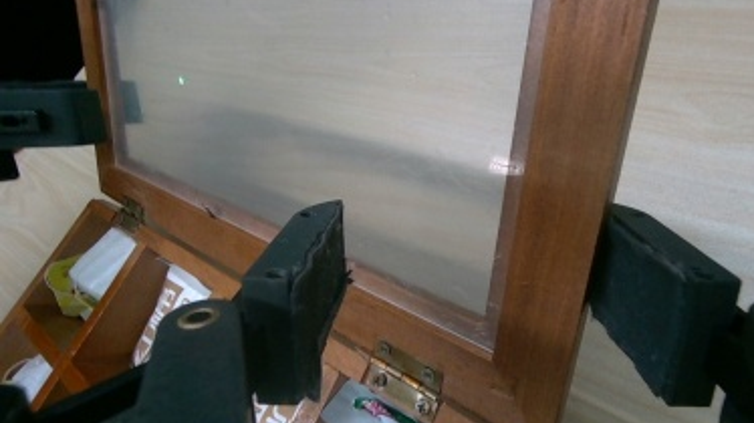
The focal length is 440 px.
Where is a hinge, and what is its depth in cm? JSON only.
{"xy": [402, 377], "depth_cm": 12.5}
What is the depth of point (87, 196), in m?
0.340
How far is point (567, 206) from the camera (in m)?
0.076
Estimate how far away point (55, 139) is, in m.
0.178
